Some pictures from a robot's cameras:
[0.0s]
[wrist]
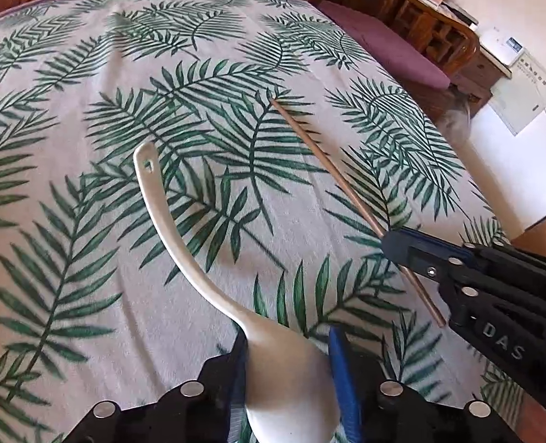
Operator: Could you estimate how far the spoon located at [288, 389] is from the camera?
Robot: 9.4 cm
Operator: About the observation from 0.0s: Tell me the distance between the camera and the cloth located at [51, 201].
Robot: 13.2 cm
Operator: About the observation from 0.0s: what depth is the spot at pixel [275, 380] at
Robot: 9.5 cm
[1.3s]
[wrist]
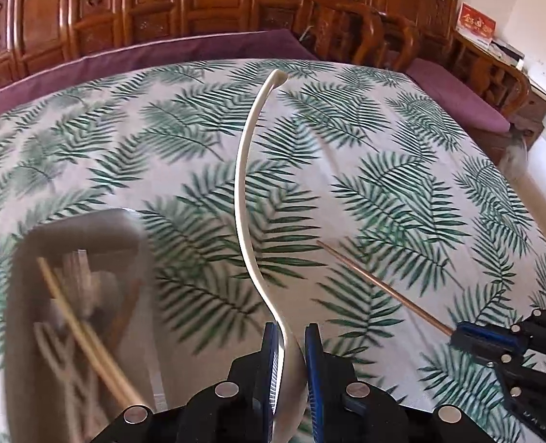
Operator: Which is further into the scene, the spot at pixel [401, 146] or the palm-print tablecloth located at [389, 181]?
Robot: the spot at pixel [401, 146]
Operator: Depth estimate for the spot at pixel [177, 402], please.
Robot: 17.2 cm
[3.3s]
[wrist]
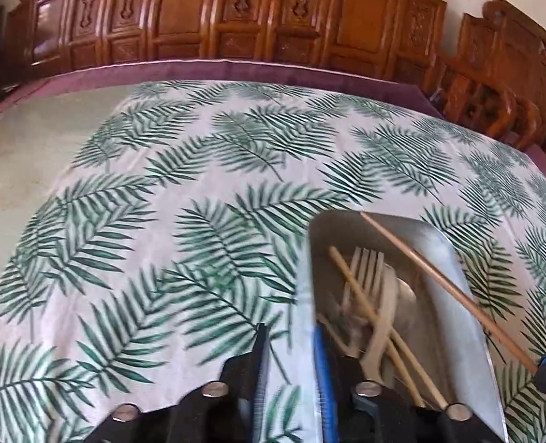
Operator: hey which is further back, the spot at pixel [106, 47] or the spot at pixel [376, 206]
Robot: the spot at pixel [106, 47]
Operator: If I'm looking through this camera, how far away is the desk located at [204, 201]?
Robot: 28.8 cm
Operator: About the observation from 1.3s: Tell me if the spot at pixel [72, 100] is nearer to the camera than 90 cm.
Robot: yes
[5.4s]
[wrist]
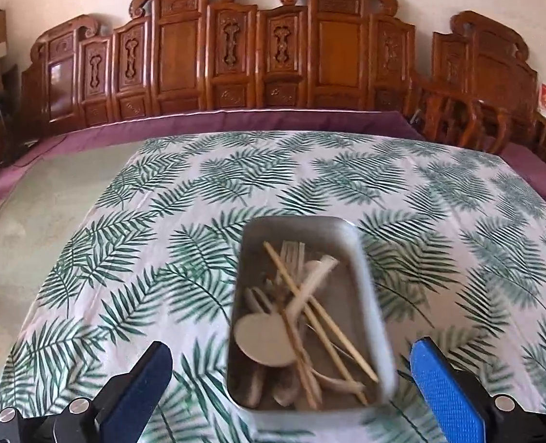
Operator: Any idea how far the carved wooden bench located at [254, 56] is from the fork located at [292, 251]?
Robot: 113.2 cm
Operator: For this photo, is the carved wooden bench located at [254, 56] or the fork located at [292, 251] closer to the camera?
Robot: the fork
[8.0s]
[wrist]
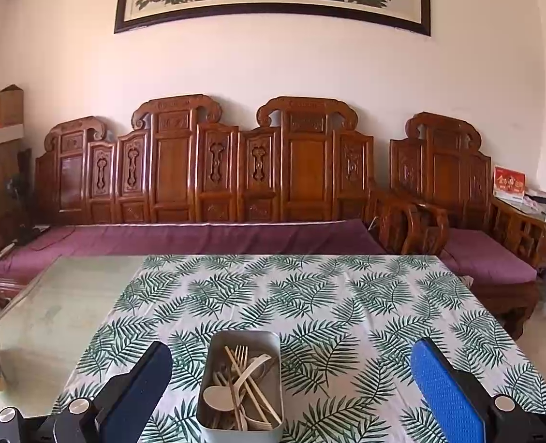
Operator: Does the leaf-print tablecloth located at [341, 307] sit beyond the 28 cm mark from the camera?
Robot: yes
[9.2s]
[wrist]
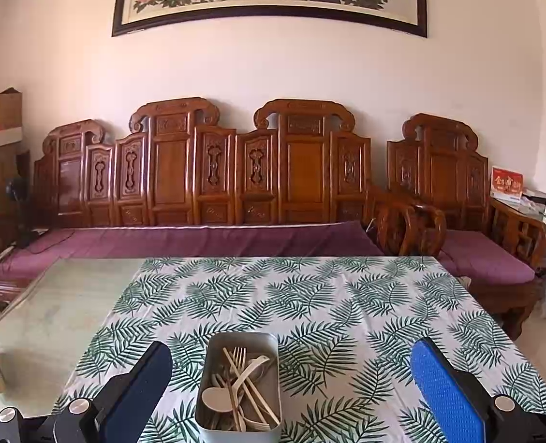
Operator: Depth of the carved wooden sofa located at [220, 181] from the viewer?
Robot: 151.3 cm
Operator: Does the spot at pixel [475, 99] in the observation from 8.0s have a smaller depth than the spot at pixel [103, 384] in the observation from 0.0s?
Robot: no
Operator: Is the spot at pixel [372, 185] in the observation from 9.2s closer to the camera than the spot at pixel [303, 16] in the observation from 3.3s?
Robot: no
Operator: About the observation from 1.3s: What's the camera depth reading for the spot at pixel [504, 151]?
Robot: 99.0 cm
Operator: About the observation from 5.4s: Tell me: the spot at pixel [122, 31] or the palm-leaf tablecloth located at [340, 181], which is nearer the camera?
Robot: the palm-leaf tablecloth located at [340, 181]
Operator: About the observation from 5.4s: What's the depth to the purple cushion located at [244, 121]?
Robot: 107.4 cm
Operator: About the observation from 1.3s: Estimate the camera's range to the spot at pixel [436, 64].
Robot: 114.4 cm
